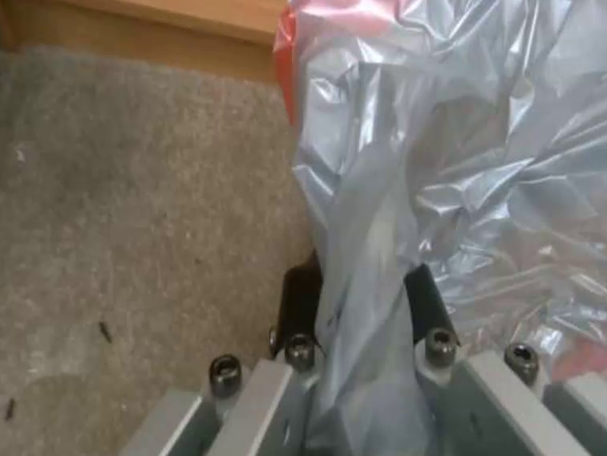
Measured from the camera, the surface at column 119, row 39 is 40 cm away.
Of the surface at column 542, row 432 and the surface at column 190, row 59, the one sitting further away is the surface at column 190, row 59.
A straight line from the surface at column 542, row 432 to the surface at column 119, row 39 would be 43 cm long.
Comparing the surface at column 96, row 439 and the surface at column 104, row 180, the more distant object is the surface at column 104, row 180.
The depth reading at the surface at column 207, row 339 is 34 cm.
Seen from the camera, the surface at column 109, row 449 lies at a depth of 30 cm.
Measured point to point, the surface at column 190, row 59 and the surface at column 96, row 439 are 28 cm apart.
